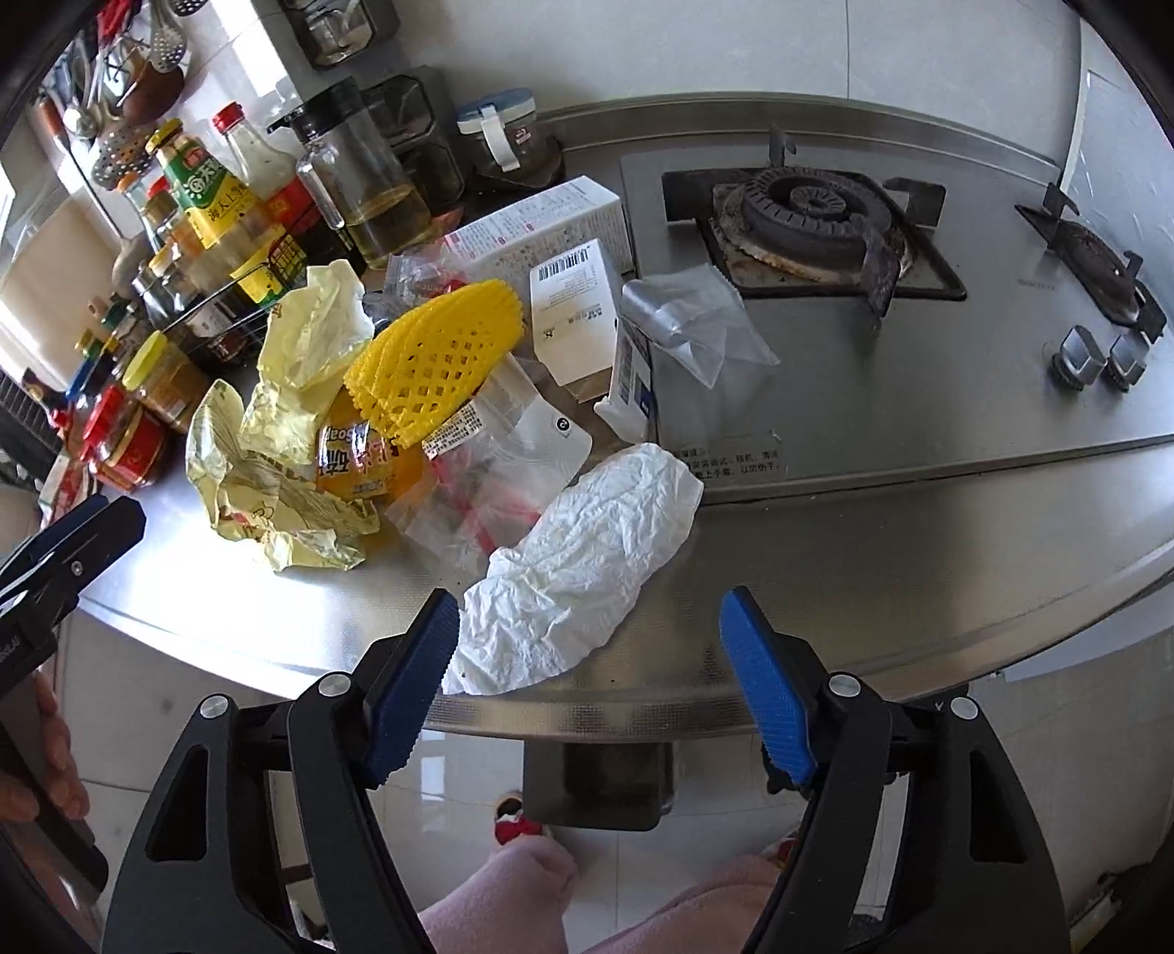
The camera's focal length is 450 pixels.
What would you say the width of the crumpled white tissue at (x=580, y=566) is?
Approximately 52 mm.
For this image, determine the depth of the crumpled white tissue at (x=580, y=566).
Approximately 171 mm.
